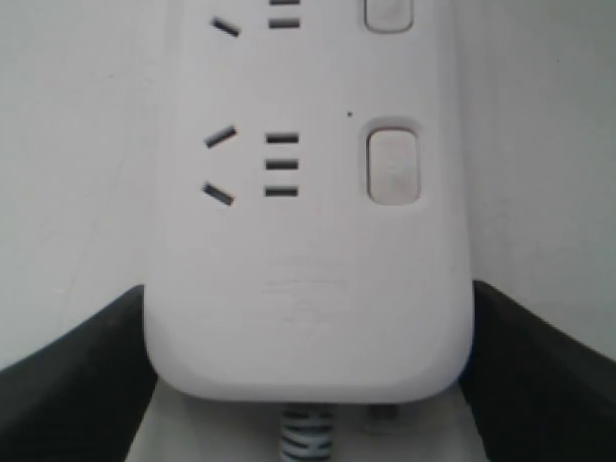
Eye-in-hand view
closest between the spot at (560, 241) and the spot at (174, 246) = the spot at (174, 246)
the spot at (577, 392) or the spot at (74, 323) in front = the spot at (577, 392)
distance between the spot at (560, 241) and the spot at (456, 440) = 6 centimetres
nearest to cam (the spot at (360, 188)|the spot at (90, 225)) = the spot at (360, 188)
